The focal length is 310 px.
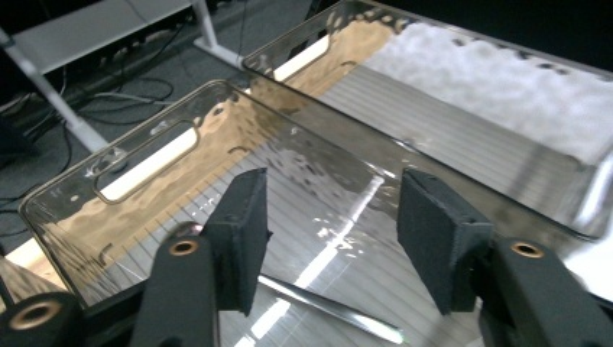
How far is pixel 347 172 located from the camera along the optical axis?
22.7 cm

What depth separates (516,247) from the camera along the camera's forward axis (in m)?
0.066

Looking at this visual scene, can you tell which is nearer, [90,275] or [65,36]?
[90,275]

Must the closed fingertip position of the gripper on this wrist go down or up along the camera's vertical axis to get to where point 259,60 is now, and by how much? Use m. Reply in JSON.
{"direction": "up", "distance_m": 0.107}

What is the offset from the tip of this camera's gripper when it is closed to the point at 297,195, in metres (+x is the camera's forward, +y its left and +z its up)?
(0.149, 0.018, -0.011)

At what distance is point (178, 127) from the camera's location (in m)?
0.242

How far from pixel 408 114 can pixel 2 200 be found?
145.1cm

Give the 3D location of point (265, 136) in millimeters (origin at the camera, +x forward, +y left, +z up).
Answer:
(262, 34, 31)

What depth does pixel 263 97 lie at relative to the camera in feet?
0.838

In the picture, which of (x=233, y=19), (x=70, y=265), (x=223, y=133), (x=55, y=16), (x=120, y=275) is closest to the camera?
(x=70, y=265)

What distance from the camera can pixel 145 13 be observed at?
1.380 m

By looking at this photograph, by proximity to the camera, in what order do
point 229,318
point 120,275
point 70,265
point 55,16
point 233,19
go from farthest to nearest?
point 233,19 → point 55,16 → point 120,275 → point 229,318 → point 70,265

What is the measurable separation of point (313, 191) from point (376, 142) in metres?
0.083

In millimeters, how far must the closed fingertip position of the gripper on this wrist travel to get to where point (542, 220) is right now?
115

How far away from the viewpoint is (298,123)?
8.26 inches

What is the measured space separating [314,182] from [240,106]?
87 mm

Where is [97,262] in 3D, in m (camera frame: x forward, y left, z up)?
(0.232, 0.155, -0.066)

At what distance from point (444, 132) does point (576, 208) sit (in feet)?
0.391

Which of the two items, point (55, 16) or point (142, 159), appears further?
point (55, 16)

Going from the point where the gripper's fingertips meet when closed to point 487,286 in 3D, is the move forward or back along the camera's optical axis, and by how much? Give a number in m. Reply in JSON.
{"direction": "back", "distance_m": 0.046}

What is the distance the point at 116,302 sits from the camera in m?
0.063

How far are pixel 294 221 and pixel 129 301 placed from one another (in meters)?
0.187

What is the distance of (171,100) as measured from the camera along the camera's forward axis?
4.684 ft

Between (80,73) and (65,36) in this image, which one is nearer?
(65,36)

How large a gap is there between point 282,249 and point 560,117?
0.830 feet

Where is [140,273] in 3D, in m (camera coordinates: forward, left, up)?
(0.229, 0.122, -0.074)

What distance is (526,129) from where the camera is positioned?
283 mm
